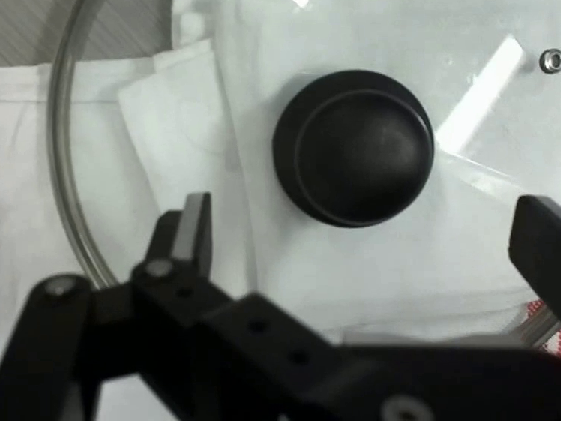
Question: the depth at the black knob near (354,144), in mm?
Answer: About 200 mm.

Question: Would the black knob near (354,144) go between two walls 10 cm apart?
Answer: Yep.

